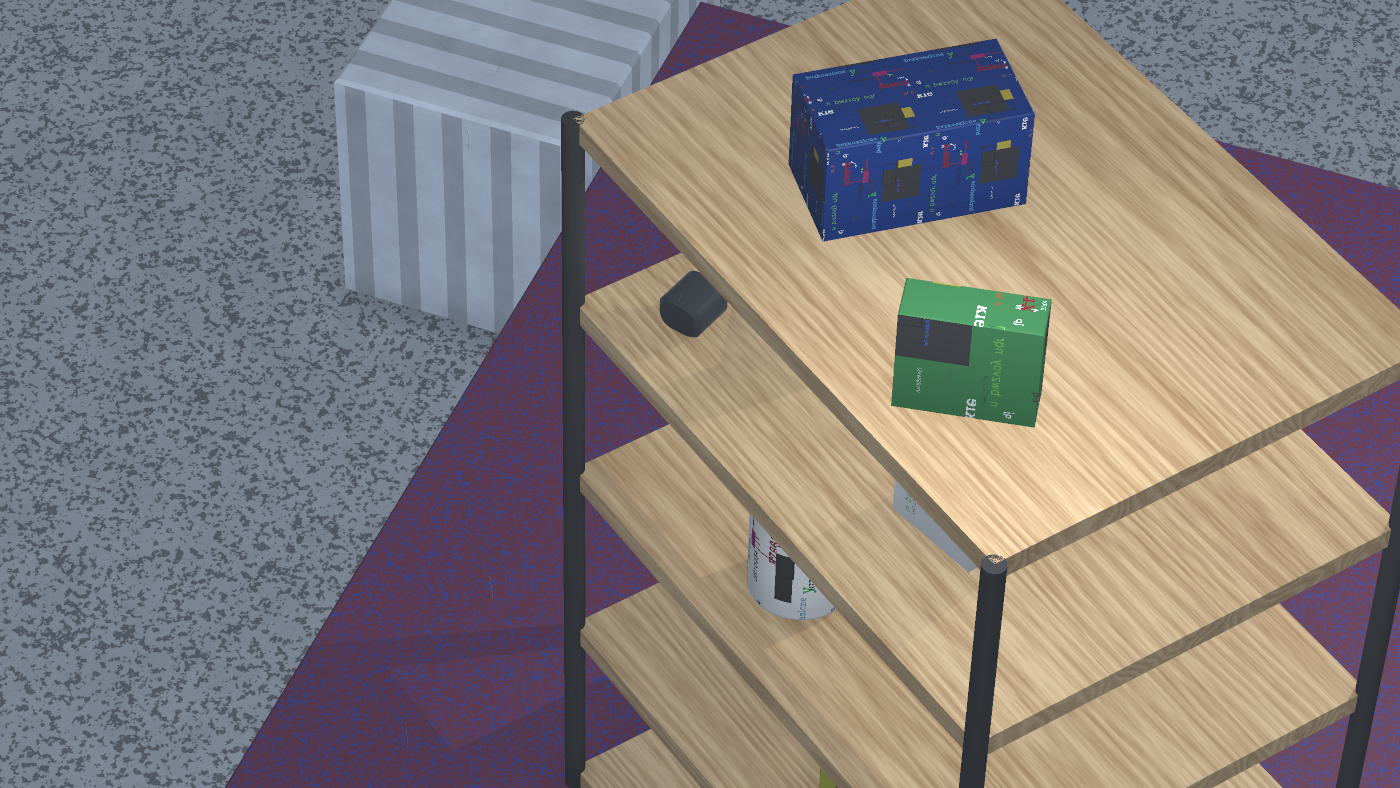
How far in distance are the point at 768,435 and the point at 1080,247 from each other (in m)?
0.232

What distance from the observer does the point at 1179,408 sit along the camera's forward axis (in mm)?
2366

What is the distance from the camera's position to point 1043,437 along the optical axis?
7.703 ft

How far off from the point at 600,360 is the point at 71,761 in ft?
2.863

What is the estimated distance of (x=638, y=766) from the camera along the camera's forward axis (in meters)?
2.958

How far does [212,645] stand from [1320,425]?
3.979 feet

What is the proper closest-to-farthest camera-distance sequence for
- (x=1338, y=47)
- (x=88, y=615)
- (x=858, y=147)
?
(x=858, y=147) → (x=88, y=615) → (x=1338, y=47)

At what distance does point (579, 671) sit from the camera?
2874 mm

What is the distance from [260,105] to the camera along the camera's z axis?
4.504 metres

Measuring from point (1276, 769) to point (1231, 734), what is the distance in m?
0.404

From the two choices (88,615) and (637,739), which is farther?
(88,615)

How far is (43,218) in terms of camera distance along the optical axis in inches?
172.29

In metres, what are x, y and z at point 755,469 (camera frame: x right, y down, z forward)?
(0.033, 0.045, 2.535)

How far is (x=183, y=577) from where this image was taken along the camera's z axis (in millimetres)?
4035

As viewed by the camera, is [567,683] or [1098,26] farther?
[1098,26]

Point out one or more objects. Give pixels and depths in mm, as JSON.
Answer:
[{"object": "plug", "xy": [691, 305], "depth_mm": 2593}]

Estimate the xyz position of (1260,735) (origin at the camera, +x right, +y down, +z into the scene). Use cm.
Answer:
(34.2, 20.8, 259.5)

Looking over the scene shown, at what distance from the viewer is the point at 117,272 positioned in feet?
14.183
